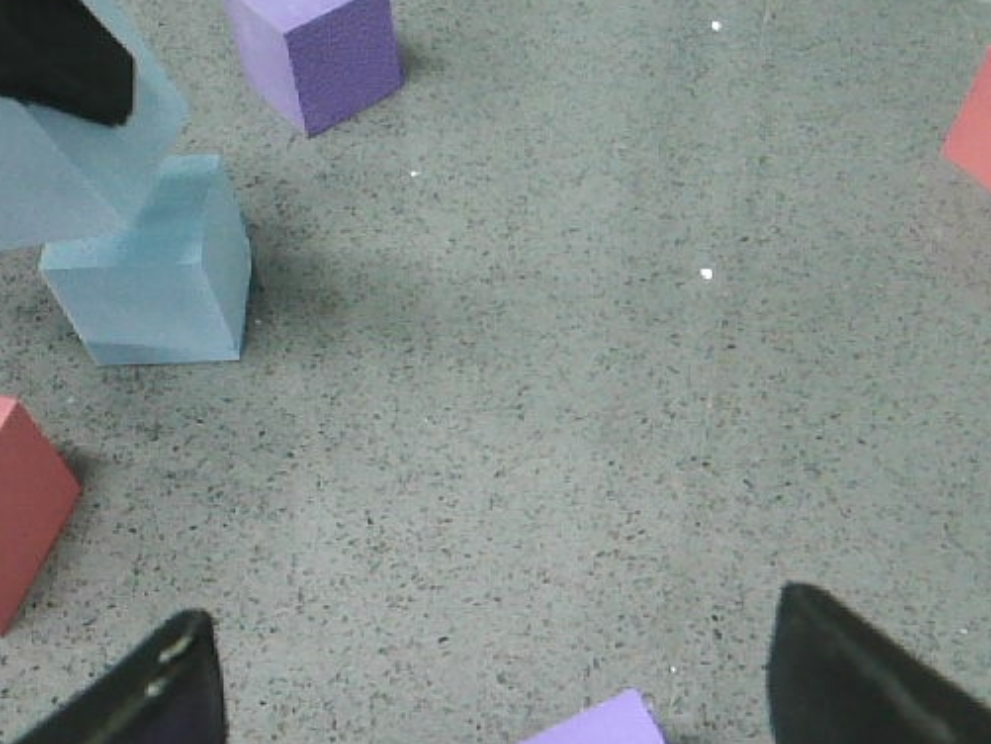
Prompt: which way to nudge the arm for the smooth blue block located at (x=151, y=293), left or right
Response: Left.

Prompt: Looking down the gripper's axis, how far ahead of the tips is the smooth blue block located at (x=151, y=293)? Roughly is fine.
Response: Around 27 centimetres.

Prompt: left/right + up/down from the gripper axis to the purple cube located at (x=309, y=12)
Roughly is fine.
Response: 9 centimetres left / 8 centimetres up.

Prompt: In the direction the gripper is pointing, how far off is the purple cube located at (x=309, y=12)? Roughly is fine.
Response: Around 39 centimetres.

